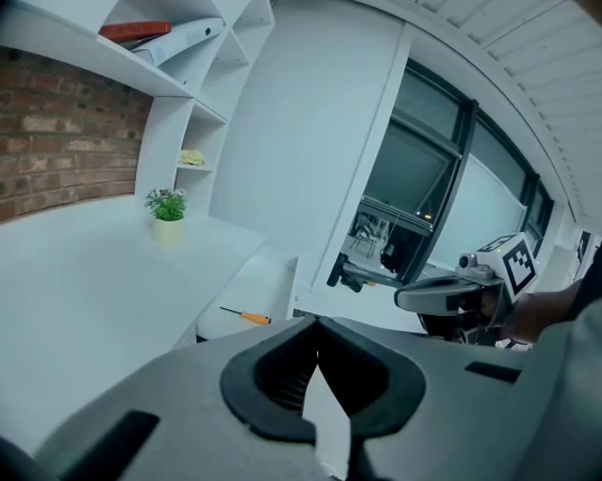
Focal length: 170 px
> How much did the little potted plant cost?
I can't tell its price from a photo.
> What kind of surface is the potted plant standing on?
A white desk or countertop
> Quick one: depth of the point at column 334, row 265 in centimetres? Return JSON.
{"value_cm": 129.0}
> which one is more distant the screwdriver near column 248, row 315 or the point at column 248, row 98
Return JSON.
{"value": "point at column 248, row 98"}
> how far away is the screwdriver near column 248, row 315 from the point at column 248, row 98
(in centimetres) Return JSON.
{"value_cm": 126.1}
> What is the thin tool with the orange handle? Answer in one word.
Screwdriver
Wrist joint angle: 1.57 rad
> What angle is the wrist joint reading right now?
The wrist joint reads 1.57 rad.
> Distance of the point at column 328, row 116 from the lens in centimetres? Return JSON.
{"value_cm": 93.4}
